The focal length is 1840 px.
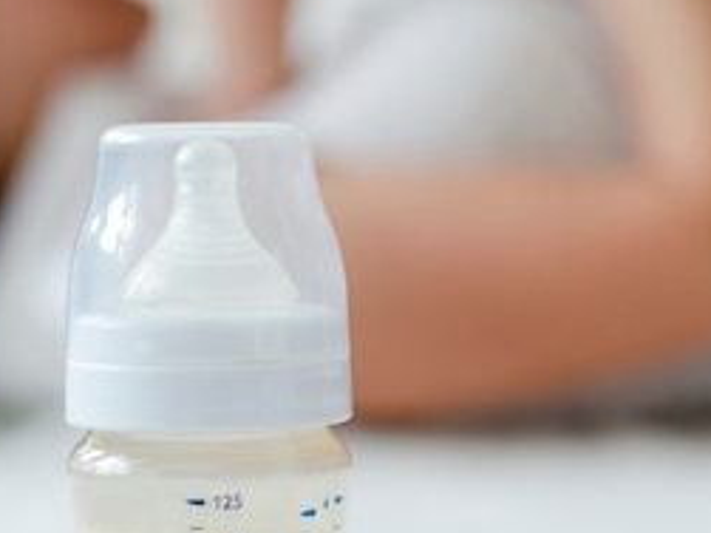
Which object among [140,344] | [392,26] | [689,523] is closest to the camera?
[140,344]

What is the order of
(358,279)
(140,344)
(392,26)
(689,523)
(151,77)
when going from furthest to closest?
(151,77), (392,26), (358,279), (689,523), (140,344)

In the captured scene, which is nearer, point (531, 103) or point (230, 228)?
point (230, 228)

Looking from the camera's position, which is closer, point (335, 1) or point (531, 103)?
point (531, 103)

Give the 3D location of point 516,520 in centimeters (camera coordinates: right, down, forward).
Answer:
(8, 12, 90)

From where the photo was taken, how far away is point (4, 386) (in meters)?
1.40

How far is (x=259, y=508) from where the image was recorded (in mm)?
514

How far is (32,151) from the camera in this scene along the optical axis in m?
1.40

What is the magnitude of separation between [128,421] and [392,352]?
1.92ft

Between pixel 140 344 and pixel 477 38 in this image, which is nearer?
pixel 140 344

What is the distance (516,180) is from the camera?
3.54 ft

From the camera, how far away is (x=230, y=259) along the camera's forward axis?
20.4 inches

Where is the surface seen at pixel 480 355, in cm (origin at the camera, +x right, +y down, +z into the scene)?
(7, 5, 110)

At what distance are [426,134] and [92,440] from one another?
0.64 meters

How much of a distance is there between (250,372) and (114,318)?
0.14 feet

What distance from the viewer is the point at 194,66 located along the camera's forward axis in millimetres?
2424

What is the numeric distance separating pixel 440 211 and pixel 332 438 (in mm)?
527

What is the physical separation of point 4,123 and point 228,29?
26 centimetres

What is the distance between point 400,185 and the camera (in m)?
1.08

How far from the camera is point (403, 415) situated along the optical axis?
3.82 ft

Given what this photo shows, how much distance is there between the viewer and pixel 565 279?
106cm

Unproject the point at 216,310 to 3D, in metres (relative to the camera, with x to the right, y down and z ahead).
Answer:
(-0.04, 0.01, 0.51)

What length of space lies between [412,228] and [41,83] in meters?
0.49
